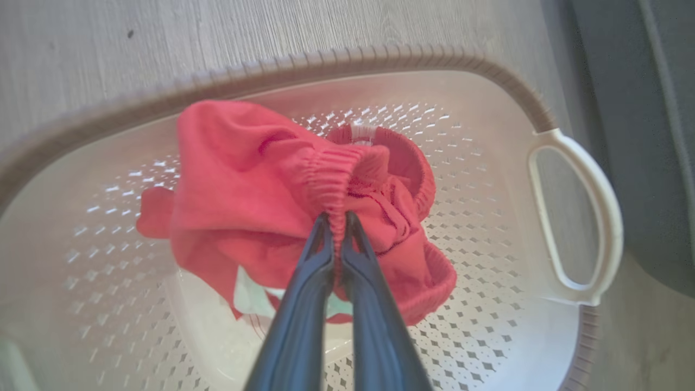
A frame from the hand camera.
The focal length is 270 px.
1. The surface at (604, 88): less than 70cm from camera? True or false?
True
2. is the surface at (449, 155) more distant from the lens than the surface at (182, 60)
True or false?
False
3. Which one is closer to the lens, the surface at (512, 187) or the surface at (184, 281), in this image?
The surface at (512, 187)
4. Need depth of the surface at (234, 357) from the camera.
23.8cm
